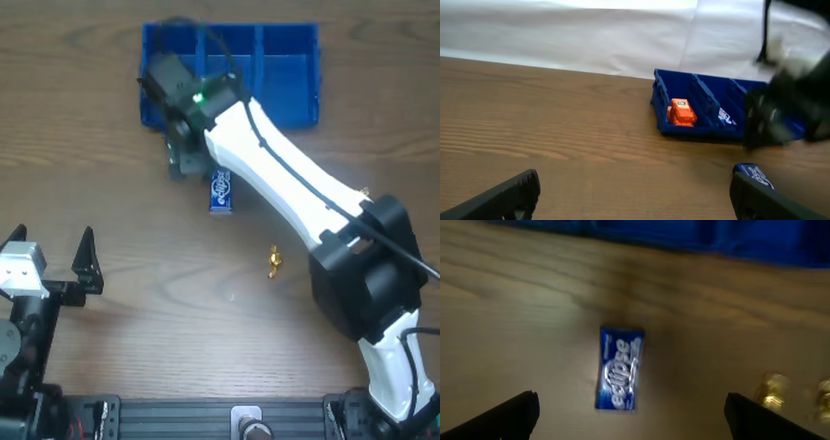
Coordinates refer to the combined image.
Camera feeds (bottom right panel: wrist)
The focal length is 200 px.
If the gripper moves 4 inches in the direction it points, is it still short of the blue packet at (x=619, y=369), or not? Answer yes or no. no
